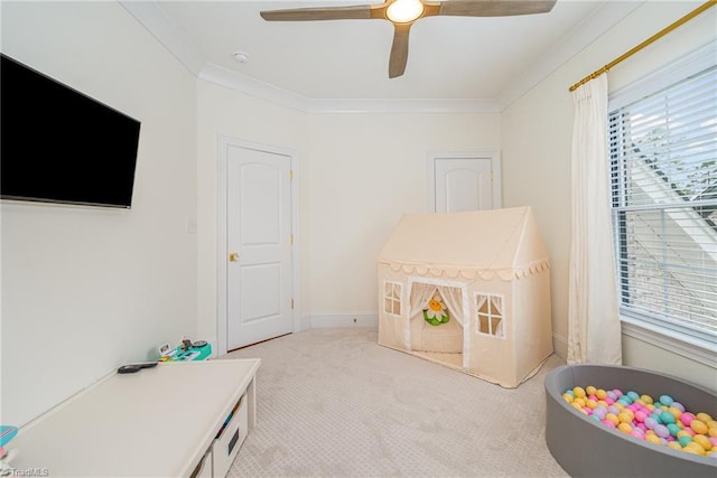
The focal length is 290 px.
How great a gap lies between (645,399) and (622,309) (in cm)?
64

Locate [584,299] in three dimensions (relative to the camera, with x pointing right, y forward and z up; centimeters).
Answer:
(163, 208, -44)

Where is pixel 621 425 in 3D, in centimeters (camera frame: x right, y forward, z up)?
(128, 140, -91)

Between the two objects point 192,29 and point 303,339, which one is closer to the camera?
point 192,29

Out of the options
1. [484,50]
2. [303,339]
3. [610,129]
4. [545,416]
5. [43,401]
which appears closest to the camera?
[43,401]

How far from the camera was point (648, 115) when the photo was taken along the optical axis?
6.12 ft

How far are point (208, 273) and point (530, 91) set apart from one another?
359cm

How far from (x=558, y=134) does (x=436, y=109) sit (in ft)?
4.51

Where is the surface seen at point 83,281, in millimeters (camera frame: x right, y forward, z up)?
(-1407, 1473, -218)

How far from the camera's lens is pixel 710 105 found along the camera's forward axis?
1535 mm

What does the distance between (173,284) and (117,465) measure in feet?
4.73

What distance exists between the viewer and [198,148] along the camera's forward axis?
8.62 feet

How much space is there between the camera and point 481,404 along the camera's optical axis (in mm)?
1842

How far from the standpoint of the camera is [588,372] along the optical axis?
5.79 ft

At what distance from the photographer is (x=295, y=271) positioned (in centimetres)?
329

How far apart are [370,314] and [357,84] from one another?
2.56 metres

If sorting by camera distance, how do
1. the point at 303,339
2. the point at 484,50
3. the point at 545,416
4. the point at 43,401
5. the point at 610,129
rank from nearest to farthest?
the point at 43,401 → the point at 545,416 → the point at 610,129 → the point at 484,50 → the point at 303,339

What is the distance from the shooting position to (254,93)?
9.71 ft

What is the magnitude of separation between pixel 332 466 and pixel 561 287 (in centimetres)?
231

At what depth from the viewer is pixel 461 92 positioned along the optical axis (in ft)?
10.5

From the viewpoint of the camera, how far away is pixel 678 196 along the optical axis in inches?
67.6

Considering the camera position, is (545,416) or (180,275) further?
(180,275)

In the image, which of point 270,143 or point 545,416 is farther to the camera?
point 270,143
